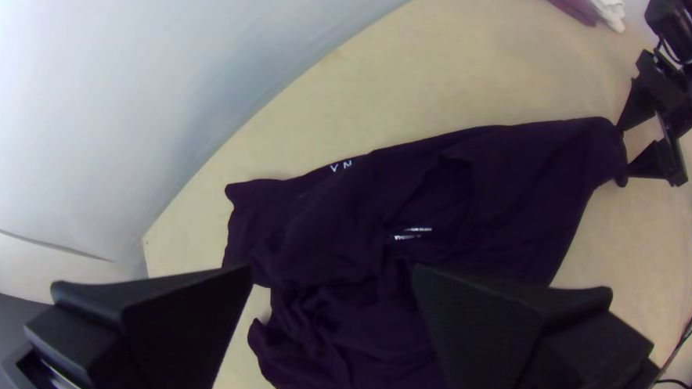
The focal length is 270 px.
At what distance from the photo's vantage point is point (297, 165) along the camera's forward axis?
1.284ft

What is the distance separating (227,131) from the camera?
59.5cm

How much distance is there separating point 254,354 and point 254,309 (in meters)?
0.07

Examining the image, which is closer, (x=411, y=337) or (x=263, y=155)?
(x=411, y=337)

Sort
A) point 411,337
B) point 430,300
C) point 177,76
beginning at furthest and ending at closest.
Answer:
point 177,76 → point 411,337 → point 430,300

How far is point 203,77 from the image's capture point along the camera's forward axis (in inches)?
18.07

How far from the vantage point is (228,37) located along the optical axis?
0.42m

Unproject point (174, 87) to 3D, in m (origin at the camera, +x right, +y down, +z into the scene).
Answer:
(-0.341, -0.222, 0.436)

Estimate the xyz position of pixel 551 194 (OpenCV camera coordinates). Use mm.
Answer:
(221, -2, 229)

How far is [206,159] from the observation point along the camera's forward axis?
61.8 cm

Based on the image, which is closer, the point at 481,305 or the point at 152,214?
the point at 481,305

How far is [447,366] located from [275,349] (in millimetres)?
279

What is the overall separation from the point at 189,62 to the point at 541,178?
1.943ft

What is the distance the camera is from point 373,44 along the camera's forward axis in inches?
16.21

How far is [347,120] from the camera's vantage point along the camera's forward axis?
1.258 ft

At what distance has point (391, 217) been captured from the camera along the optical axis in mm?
276

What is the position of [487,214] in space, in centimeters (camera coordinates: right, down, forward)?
(13.5, 1.8, 23.2)

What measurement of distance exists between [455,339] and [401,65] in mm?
395

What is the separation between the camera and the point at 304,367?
0.919 feet

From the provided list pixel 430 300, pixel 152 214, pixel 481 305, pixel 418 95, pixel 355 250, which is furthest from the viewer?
pixel 152 214

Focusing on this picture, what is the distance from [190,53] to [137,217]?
0.51m

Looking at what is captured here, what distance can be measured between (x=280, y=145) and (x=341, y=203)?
202 millimetres

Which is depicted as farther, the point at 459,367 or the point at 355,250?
the point at 355,250
